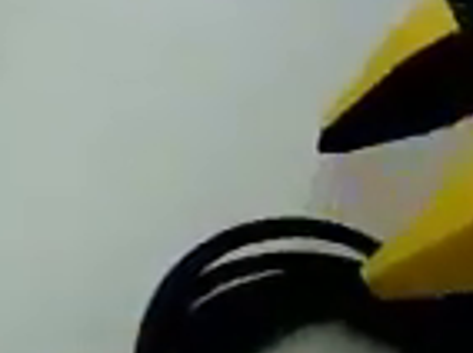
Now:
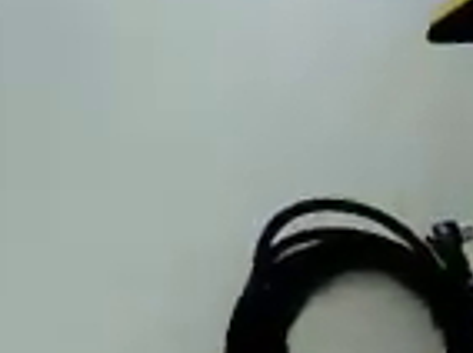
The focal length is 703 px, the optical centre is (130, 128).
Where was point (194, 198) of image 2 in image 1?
[45, 219]
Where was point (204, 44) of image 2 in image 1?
out of view
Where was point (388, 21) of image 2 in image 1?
out of view
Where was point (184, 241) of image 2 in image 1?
[29, 298]
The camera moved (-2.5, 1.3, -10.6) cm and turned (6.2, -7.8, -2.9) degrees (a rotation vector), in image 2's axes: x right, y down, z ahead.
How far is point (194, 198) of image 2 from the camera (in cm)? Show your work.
Same point in image 1: (45, 219)
Lens distortion: small
With the camera's turn undone = (45, 219) rotated by (-6.2, 7.8, 2.9) degrees = (134, 295)
Parallax in y = 295 - 198 = 97 px
Pixels from centre = 295 - 128 = 167 px
Depth = (focal length * move down - pixels from centre * move ahead) / parallax = (703 * 1.3 - 167 * (-10.6)) / 97 = (913.9 - (-1770.2)) / 97 = 2684.1 / 97 = 27.7 cm
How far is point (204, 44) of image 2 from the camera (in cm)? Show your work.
Same point in image 1: out of view, so can't triangulate
Estimated depth ~ 34.0 cm
